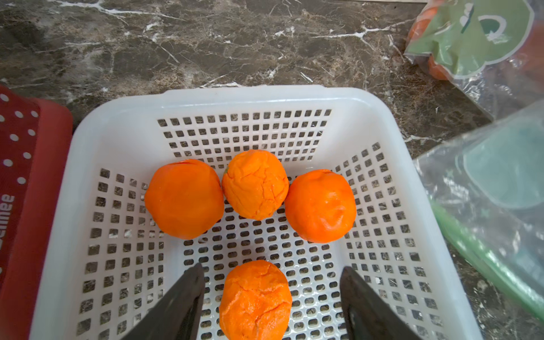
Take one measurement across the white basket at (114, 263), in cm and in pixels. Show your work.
Actual size ≈ 26.5 cm
Opposite edges: (55, 212), (431, 212)
Apparent size = 431 − 55 = 376 px
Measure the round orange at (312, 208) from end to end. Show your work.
Actual size ≈ 6.8 cm
Opposite edges: (286, 217), (353, 195)
Apparent size = √((353 − 286)² + (217 − 195)²) = 71 px
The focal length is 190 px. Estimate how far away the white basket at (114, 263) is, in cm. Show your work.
Distance = focal length × actual size / apparent size = 190 × 26.5 / 376 = 13.4 cm
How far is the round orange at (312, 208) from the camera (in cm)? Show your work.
Distance = focal length × actual size / apparent size = 190 × 6.8 / 71 = 18.2 cm
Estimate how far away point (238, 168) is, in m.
0.178
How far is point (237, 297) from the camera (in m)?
0.159
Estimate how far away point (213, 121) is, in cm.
17.6
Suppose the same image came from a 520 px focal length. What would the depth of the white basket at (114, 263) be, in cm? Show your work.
Distance = focal length × actual size / apparent size = 520 × 26.5 / 376 = 36.6 cm
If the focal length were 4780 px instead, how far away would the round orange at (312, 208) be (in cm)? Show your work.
Distance = focal length × actual size / apparent size = 4780 × 6.8 / 71 = 457.8 cm
